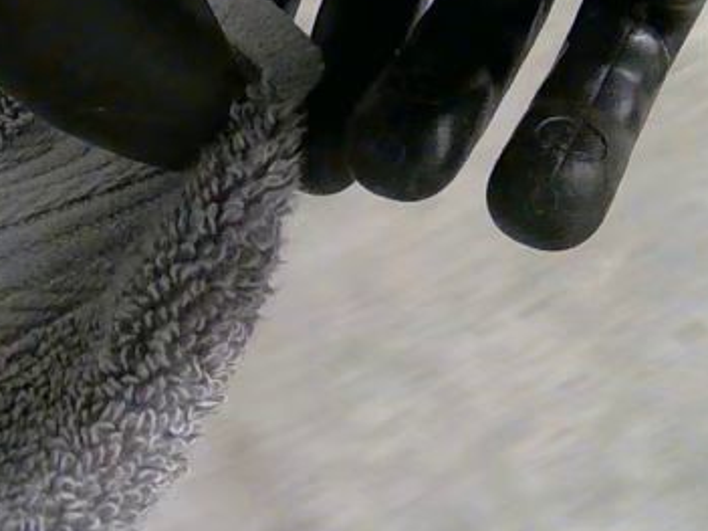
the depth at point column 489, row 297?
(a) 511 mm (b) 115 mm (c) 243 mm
(a) 511 mm
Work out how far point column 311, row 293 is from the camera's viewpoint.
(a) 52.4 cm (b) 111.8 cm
(a) 52.4 cm
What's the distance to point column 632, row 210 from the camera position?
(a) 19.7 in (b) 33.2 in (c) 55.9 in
(a) 19.7 in
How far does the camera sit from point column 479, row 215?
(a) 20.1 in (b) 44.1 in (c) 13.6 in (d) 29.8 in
(a) 20.1 in
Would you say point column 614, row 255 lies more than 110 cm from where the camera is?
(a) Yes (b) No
(b) No
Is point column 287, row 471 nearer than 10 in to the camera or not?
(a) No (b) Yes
(a) No
